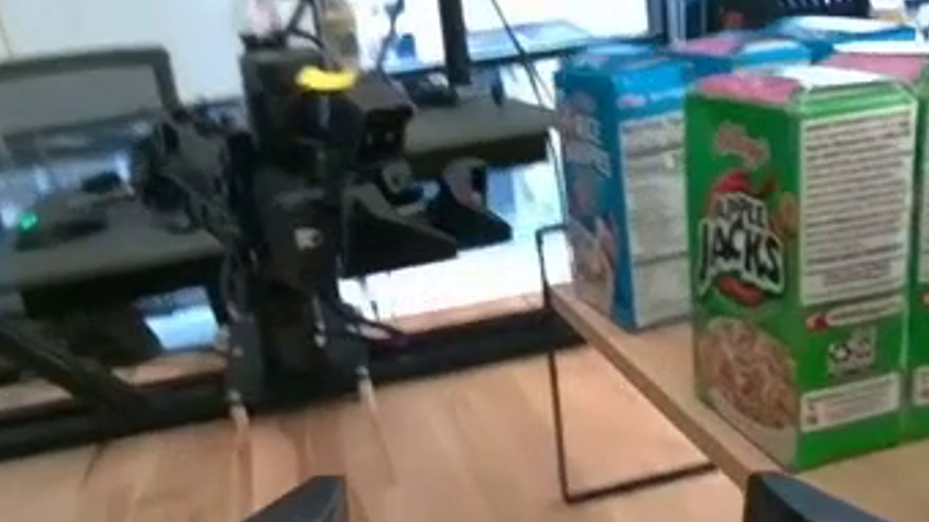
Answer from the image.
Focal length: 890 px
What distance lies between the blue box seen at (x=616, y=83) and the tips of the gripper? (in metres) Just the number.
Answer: 0.315
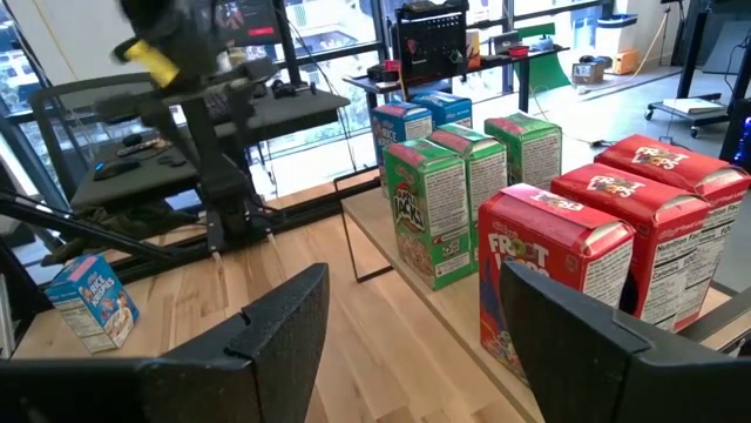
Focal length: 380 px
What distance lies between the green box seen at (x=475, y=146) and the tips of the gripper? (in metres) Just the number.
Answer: 0.227
